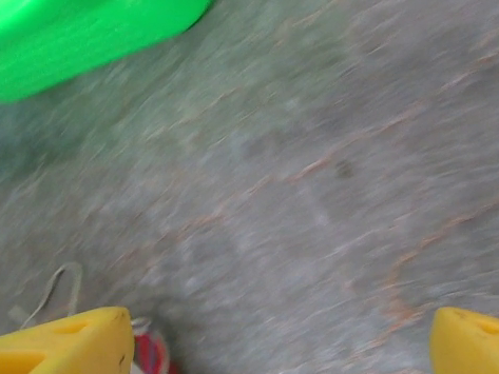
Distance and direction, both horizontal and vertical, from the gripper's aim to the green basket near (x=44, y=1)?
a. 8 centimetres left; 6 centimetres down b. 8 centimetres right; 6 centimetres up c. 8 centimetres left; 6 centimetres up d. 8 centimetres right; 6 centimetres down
c
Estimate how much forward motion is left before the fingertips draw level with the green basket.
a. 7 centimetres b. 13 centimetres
a
